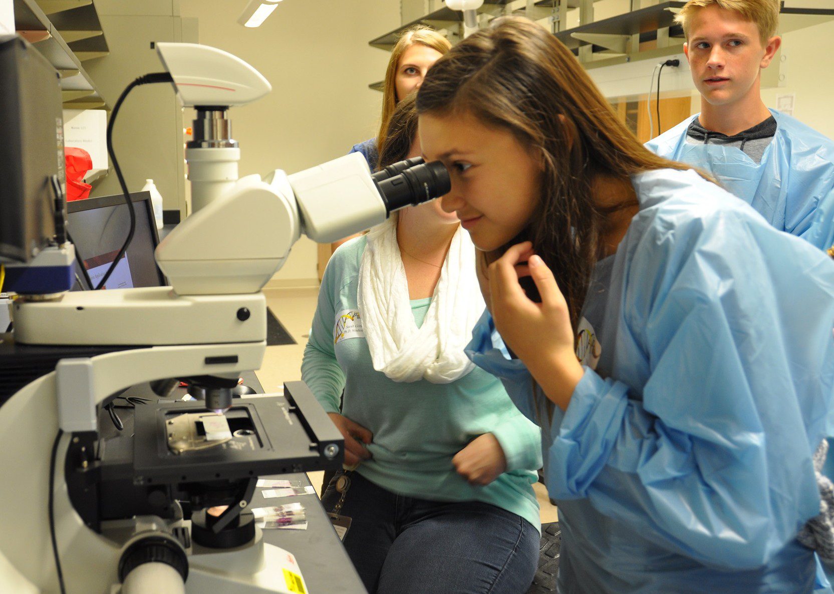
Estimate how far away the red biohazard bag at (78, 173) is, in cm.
247.5
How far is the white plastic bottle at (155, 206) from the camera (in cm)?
262.1
